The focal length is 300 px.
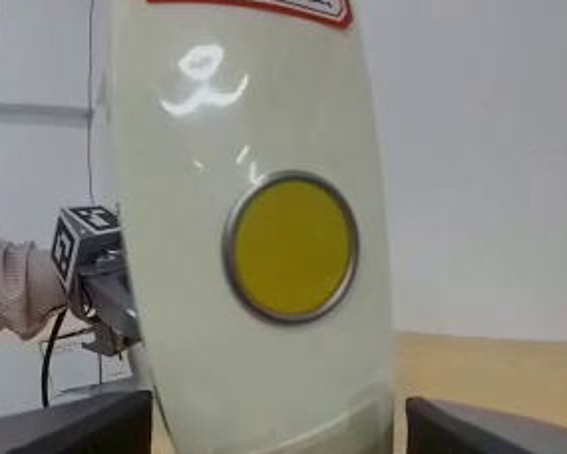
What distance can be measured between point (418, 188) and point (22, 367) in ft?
4.079

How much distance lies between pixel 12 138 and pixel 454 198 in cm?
117.6

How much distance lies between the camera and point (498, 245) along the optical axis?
43.4 cm

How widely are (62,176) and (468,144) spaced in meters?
1.110

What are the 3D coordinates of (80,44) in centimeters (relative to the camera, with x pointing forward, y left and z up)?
(84.5, 70.3, 64.4)

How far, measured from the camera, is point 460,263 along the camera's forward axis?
0.476 m

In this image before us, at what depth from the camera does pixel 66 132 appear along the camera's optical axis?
33.85 inches

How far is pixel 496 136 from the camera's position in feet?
1.353

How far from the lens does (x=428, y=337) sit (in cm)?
52.0

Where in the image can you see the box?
(255,329)

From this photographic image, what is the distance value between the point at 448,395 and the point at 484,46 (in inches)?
21.08

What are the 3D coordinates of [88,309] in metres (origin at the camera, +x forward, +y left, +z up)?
(0.291, 0.217, -0.090)

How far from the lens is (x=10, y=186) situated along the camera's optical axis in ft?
2.395

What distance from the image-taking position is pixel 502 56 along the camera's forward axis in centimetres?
38.3

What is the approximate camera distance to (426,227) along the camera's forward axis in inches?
19.77

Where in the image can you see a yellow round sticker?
[289, 247]

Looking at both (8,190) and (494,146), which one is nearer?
(494,146)

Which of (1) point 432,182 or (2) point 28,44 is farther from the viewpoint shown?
(2) point 28,44

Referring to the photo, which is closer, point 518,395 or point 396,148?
point 518,395
